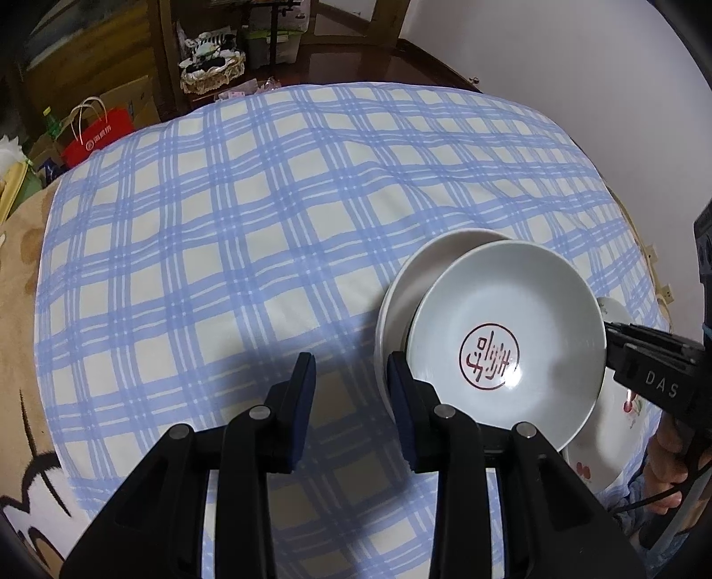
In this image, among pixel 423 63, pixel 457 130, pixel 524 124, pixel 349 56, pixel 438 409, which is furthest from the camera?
pixel 423 63

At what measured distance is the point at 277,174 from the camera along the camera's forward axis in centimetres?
20.8

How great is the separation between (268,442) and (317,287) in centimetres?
12.1

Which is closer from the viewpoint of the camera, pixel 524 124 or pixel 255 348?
pixel 255 348

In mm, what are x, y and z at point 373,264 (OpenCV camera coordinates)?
(14, -17, 187)

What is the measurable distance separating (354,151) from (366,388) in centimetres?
19.2

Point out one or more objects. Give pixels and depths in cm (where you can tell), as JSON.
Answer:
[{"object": "white bowl", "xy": [507, 321], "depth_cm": 15.2}, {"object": "plain white plate", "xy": [401, 285], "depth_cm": 15.0}, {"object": "blue checked cloth", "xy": [267, 223], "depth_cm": 19.3}, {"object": "tan patterned blanket", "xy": [18, 312]}, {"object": "lace basket", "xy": [214, 67]}]

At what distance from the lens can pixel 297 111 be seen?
0.230 m

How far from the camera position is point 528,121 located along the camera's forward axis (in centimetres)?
33.5

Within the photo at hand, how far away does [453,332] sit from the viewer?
0.150 metres

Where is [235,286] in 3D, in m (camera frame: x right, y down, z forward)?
(-0.078, -0.002, 0.171)

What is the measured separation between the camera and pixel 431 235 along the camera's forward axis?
0.201 m

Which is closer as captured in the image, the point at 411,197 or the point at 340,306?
the point at 340,306

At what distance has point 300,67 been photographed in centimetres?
106.4

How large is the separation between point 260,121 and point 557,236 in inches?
12.85

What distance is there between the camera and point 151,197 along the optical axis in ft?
0.609

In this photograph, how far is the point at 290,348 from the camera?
16.0 centimetres

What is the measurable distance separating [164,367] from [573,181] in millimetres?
531
